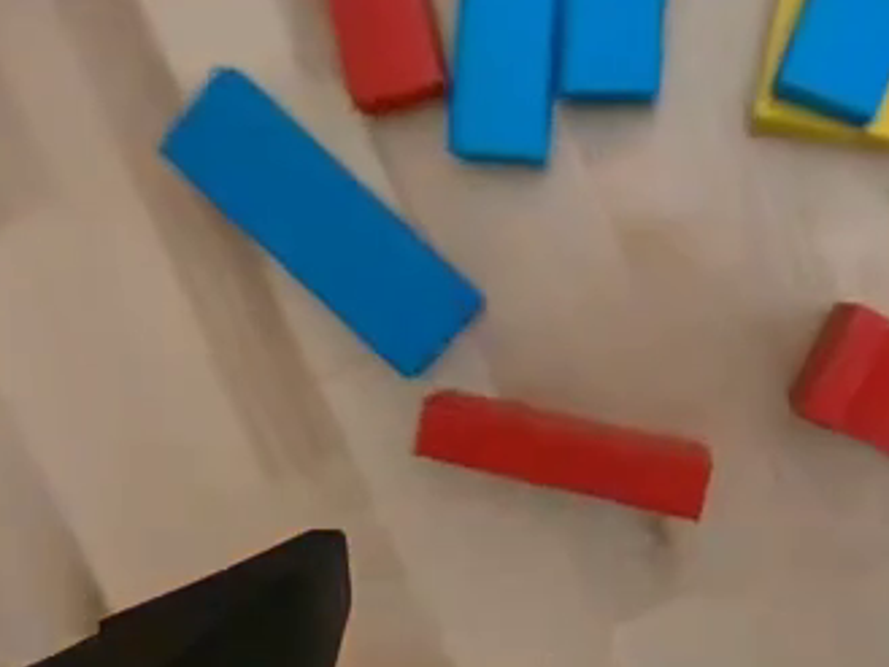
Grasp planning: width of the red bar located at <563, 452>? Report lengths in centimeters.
2.0 cm
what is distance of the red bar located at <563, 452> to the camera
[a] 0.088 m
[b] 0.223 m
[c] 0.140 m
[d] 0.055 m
b
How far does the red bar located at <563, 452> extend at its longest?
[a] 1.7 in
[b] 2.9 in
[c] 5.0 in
b
